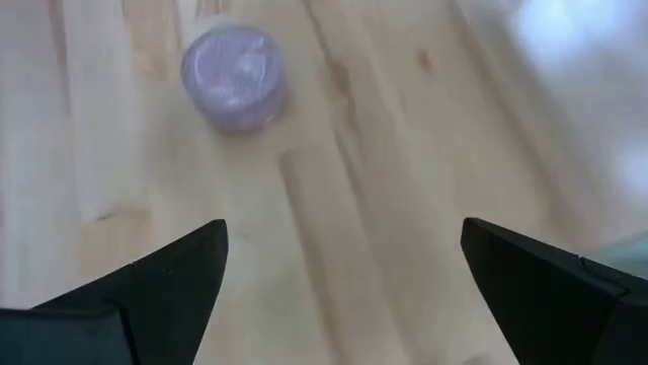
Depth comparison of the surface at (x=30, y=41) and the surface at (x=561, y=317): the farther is the surface at (x=30, y=41).
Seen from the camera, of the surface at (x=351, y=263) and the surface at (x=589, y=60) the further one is the surface at (x=589, y=60).
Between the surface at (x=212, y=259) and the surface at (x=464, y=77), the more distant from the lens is the surface at (x=464, y=77).
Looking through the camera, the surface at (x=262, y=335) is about 19 centimetres away.
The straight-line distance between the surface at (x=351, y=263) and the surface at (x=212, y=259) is 13 centimetres.
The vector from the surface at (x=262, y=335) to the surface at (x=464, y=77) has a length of 23 centimetres.
